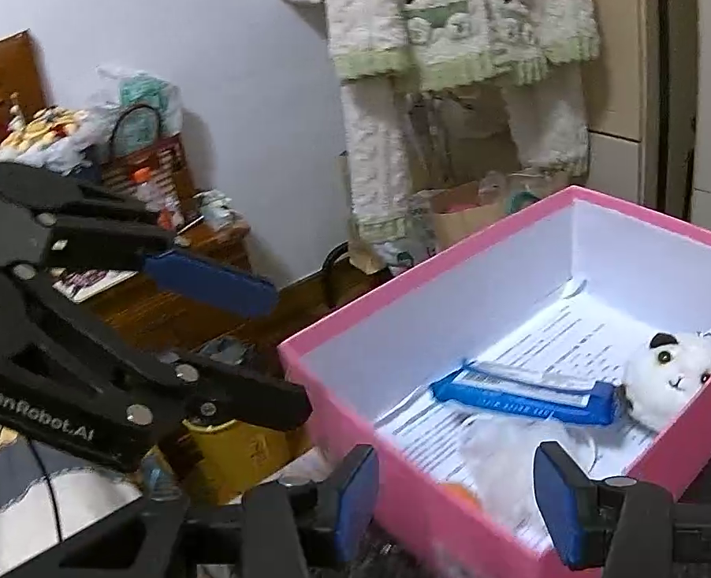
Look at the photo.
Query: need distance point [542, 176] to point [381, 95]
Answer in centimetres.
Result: 45.6
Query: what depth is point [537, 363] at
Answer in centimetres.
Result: 45.3
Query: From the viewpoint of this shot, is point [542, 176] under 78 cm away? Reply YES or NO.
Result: NO.
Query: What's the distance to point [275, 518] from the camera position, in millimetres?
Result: 88
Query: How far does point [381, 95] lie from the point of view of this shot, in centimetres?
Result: 105.3
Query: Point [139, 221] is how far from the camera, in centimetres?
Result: 23.8
